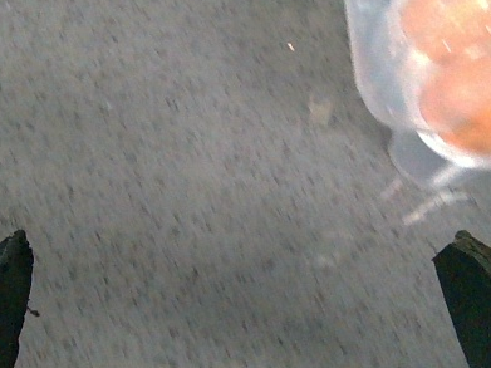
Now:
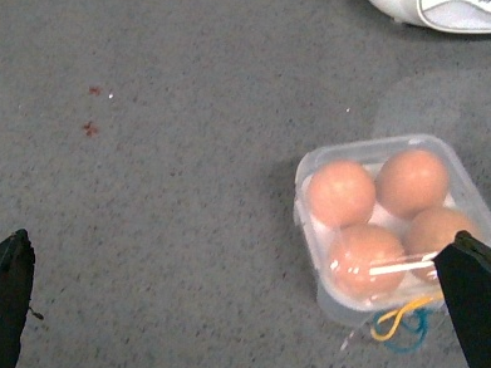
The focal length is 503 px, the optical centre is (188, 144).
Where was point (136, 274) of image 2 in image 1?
[157, 83]
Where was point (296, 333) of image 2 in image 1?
[357, 186]
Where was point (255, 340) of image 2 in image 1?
[301, 185]
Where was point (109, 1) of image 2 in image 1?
out of view
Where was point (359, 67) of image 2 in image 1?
out of view
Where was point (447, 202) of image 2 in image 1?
out of view
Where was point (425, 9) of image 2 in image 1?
out of view
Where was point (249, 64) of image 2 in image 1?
out of view
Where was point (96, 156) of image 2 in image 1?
out of view
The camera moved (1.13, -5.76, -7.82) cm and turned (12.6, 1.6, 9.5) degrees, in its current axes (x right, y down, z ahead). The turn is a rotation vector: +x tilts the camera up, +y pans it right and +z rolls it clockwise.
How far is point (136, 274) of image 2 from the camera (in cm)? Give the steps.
Match in image 1: (157, 83)
Lens distortion: small
Corrected for the turn = (157, 83) rotated by (-12.6, -1.6, -9.5) degrees = (142, 201)
Shift in y = 201 - 274 = -73 px
Pixels from centre = 201 - 144 = 57 px
Depth = (focal length * move down - pixels from centre * move ahead) / shift = (503 * (-5.76) - 57 * (-7.82)) / (-73) = (-2897.28 - (-445.74)) / (-73) = -2451.54 / (-73) = 33.6 cm
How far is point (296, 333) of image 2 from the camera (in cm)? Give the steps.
Match in image 1: (357, 186)
Lens distortion: small
Corrected for the turn = (357, 186) rotated by (-12.6, -1.6, -9.5) degrees = (362, 271)
Shift in x = 362 - 296 = 66 px
Pixels from centre = 362 - 188 = 174 px
Depth = (focal length * move right - pixels from centre * move ahead) / shift = (503 * 1.13 - 174 * (-7.82)) / 66 = (568.39 - (-1360.68)) / 66 = 1929.07 / 66 = 29.2 cm
